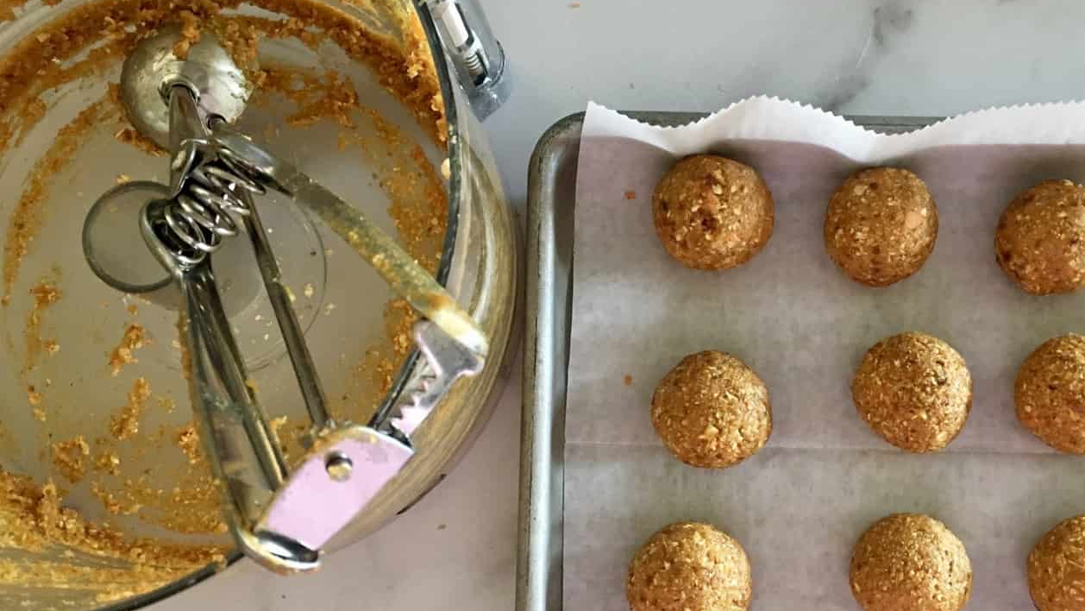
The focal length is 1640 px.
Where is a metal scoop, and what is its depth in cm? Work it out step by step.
Location: (220, 376)
Edge pixels: (149, 37), (352, 517)
Apparent size = sqrt((352 - 149)^2 + (517 - 37)^2) = 521 px
Actual size: about 12.3 cm
Depth = focal length * actual size / apparent size = 1640 * 12.3 / 521 = 38.7 cm
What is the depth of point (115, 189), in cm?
46.8
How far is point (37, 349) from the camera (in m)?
0.47
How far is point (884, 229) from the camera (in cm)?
46.5
